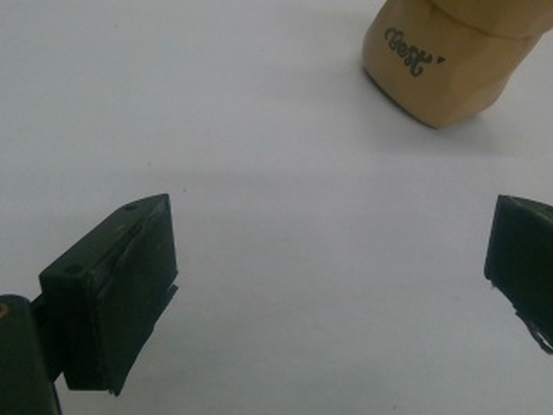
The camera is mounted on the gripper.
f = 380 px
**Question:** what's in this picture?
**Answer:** a tan, cup-like object with dark writing on it sits on a plain pale surface, with two black gripper fingers at the edges.

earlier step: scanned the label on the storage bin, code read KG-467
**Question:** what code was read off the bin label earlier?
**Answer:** it was KG-467

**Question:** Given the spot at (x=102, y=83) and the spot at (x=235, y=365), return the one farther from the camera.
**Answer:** The spot at (x=102, y=83)

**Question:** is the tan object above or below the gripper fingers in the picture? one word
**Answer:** above

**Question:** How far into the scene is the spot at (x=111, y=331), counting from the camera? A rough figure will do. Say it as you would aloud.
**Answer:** Sixty-eight millimetres

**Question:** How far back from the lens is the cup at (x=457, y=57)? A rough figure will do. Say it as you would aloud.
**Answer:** One hundred seventy-seven millimetres

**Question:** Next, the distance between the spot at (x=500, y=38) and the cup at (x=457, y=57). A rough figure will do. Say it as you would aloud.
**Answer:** Nineteen millimetres

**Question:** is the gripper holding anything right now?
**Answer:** no, there's nothing between its fingers.

